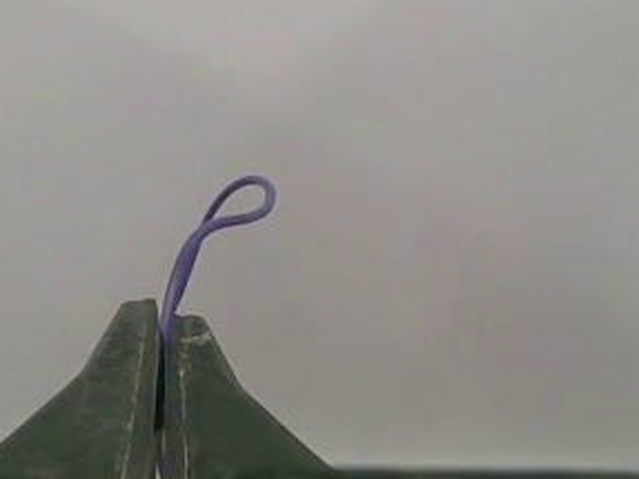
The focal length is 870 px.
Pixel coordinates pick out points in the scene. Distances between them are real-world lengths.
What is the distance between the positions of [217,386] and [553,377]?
699 mm

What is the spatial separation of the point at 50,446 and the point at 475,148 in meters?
0.594

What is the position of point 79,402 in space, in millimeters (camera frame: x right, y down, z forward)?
(-27, 19, 97)

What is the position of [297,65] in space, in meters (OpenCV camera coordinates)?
(-0.017, -0.125, 0.634)

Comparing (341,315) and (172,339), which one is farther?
(341,315)

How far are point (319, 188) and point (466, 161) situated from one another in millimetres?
111

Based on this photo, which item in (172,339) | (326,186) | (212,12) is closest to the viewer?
(172,339)

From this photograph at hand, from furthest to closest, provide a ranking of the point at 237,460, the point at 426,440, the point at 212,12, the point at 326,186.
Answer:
the point at 426,440
the point at 326,186
the point at 212,12
the point at 237,460

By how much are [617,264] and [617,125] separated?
116mm

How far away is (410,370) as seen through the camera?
0.781 m

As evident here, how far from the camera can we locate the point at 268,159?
26.73 inches

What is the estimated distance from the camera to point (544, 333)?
2.431 ft

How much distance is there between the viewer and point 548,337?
0.743m

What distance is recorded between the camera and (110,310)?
0.784m

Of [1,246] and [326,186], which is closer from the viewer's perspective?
[326,186]

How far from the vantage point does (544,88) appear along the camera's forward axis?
0.625 metres

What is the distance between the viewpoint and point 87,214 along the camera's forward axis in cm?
72.7

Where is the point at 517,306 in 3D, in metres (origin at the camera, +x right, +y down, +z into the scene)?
(0.154, 0.053, 0.729)

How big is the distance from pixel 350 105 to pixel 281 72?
0.183 ft

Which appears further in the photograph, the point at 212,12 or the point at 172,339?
the point at 212,12

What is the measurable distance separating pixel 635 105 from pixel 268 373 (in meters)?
0.379

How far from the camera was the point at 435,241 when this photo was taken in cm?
70.4

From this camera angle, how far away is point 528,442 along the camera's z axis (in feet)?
2.664
